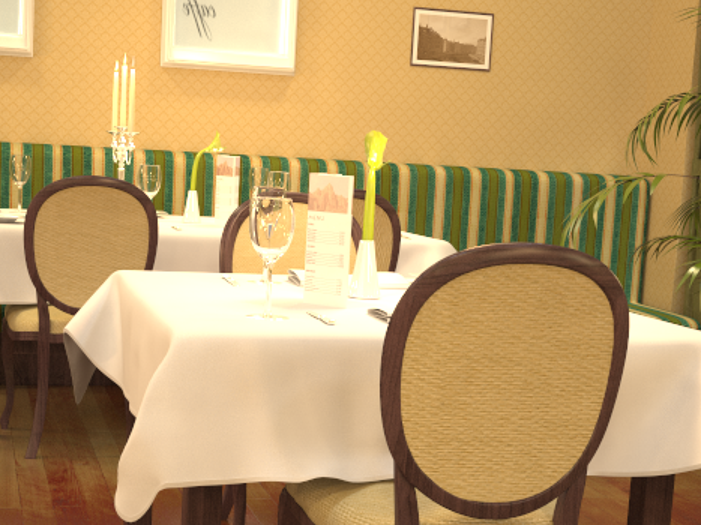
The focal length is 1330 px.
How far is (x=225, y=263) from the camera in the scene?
3734mm

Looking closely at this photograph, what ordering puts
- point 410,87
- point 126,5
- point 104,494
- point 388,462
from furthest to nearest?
1. point 410,87
2. point 126,5
3. point 104,494
4. point 388,462

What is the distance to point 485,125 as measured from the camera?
702 cm

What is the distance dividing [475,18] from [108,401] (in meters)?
2.87

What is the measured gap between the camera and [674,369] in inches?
102

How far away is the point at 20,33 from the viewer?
6333 mm

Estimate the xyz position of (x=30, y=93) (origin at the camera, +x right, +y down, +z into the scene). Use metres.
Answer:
(-1.52, -0.80, 6.38)

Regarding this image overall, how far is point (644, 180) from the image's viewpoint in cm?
713

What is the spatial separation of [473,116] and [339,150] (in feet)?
2.44

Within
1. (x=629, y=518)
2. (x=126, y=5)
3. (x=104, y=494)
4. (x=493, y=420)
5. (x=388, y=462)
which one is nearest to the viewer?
(x=493, y=420)

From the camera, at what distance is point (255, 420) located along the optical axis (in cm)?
235

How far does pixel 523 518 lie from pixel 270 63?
15.1ft

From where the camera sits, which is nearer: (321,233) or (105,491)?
(321,233)

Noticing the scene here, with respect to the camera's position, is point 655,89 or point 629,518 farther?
point 655,89

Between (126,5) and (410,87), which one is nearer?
(126,5)

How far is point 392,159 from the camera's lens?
22.6 feet

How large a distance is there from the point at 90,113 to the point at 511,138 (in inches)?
86.0

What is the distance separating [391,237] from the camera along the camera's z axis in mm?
4642

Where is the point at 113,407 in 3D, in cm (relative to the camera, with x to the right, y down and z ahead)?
(-96, 58, 534)

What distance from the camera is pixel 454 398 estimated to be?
2191mm

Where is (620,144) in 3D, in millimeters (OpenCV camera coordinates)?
(1458, -633, 7238)

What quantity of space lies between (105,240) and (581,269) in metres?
2.55

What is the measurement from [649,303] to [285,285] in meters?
4.33
